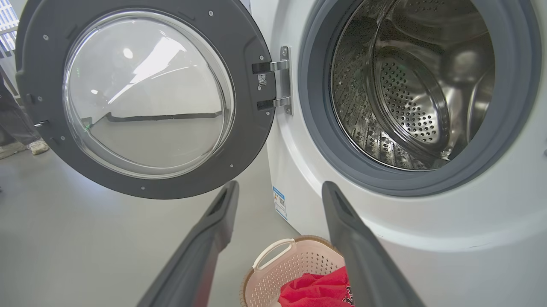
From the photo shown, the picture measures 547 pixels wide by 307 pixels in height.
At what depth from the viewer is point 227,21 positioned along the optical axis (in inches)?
13.78

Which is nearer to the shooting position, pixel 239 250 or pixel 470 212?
pixel 470 212

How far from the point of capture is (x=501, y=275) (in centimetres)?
20.5

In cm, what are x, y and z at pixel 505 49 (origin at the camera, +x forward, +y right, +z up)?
(16.5, 19.6, 8.9)

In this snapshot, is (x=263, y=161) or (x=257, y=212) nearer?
(x=257, y=212)

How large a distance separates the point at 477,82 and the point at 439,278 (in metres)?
0.40

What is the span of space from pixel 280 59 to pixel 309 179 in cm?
25.9

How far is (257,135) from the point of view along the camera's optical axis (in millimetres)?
461

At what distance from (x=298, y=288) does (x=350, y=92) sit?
1.563ft

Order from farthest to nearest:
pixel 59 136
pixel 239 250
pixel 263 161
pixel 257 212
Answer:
pixel 263 161 → pixel 257 212 → pixel 239 250 → pixel 59 136

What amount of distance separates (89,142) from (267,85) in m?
0.34

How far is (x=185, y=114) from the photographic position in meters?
0.38

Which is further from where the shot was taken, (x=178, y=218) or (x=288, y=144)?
(x=178, y=218)

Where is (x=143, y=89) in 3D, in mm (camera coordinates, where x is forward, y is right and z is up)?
(339, -215, 106)

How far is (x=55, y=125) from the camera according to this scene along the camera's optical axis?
343 mm

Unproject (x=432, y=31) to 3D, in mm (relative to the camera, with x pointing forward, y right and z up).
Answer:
(434, 339, 262)

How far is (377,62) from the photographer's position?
55.0 centimetres

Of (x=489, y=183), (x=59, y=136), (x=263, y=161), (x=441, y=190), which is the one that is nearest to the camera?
(x=489, y=183)

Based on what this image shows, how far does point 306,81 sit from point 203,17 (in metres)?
0.21

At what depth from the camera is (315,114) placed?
419 millimetres

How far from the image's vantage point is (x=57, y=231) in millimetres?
683

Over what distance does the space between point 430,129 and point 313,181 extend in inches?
13.64

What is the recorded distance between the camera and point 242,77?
39.7 cm
